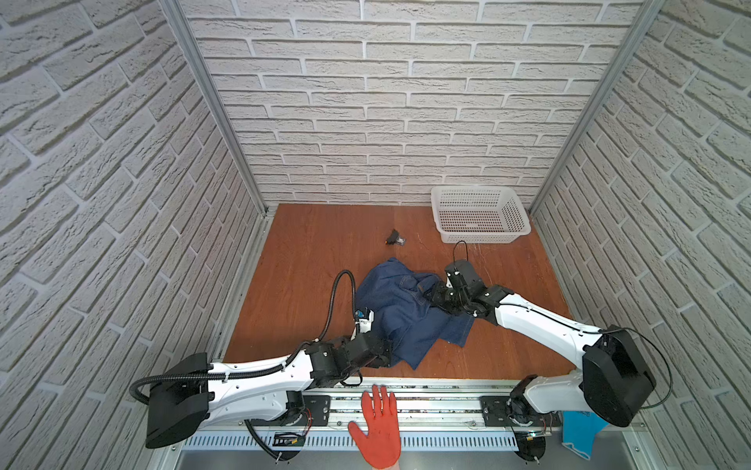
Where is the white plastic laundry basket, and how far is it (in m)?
(491, 215), 1.233 m
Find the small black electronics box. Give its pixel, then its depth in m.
(281, 438), 0.737 m
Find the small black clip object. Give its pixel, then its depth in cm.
(394, 238), 111.9 cm
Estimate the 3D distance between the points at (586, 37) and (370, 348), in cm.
100.4
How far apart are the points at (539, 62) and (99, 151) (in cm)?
109.7
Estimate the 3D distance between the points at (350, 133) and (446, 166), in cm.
39.3
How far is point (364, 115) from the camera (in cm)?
96.5
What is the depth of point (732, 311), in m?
0.551
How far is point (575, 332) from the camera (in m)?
0.482
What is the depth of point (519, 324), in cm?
56.8
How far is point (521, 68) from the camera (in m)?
0.849
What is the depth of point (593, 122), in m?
0.938
